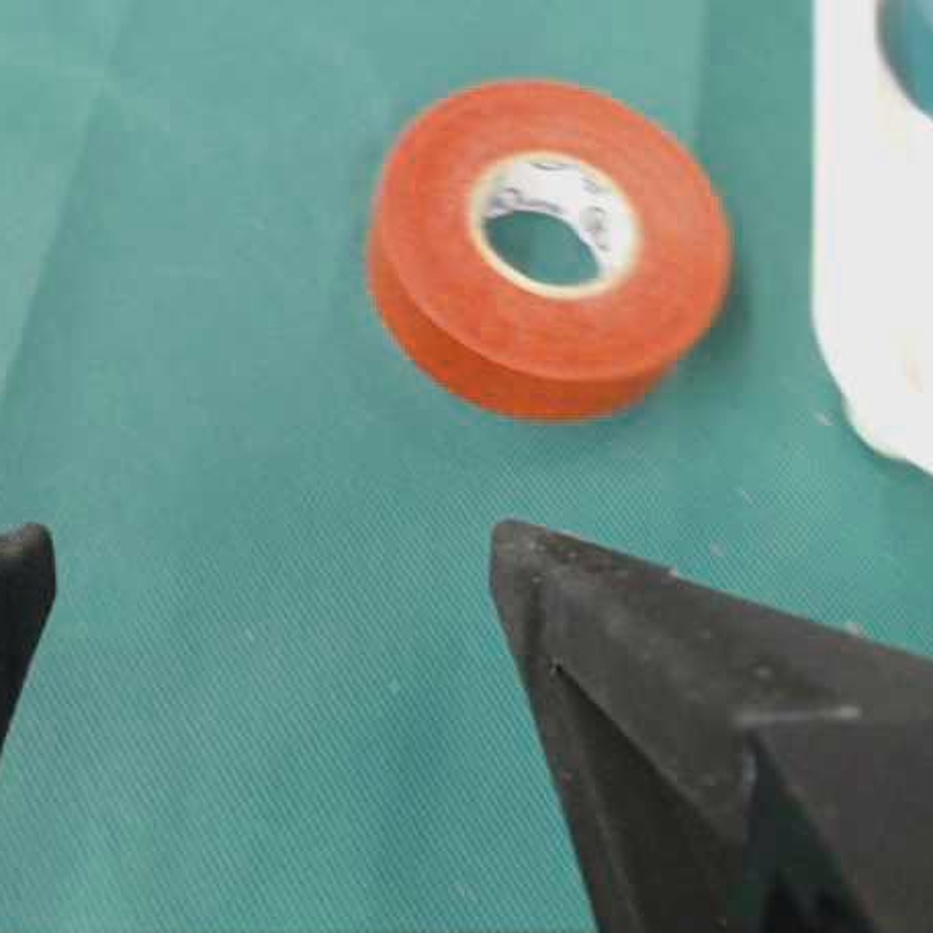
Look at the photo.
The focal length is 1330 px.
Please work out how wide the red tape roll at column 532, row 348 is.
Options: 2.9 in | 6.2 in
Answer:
2.9 in
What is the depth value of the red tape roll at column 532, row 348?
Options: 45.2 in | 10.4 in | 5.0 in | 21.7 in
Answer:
10.4 in
